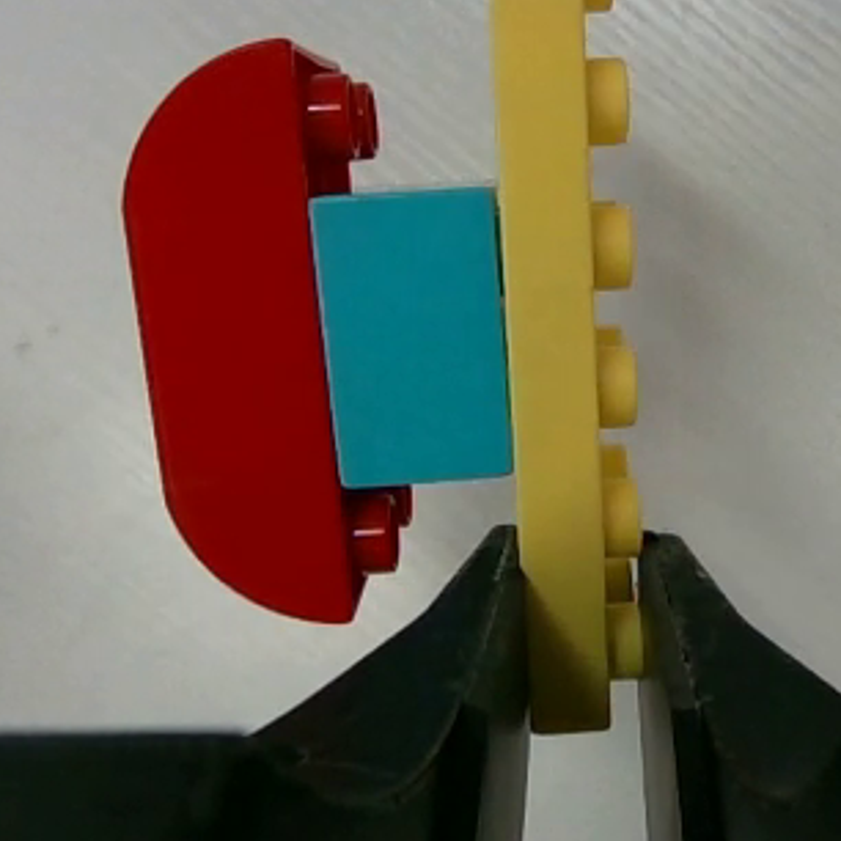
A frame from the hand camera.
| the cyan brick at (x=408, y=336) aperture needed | 0.8 inches |
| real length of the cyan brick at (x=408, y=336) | 1.3 inches |
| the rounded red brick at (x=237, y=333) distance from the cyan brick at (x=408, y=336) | 0.7 inches |
